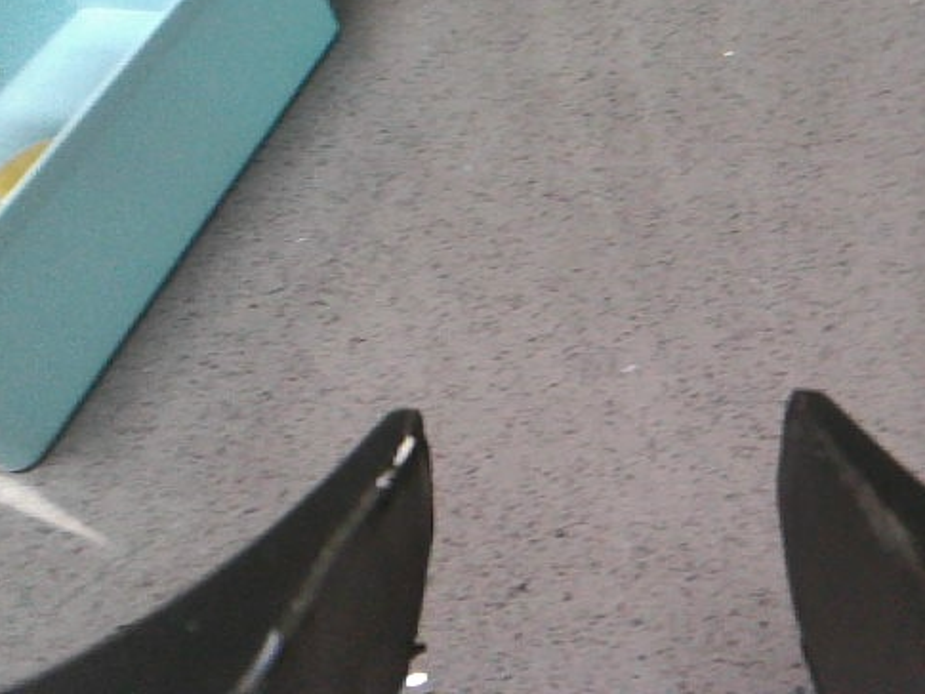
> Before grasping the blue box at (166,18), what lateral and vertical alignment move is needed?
About 20.8 centimeters left and 0.1 centimeters up.
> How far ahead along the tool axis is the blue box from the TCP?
Approximately 34.9 centimeters.
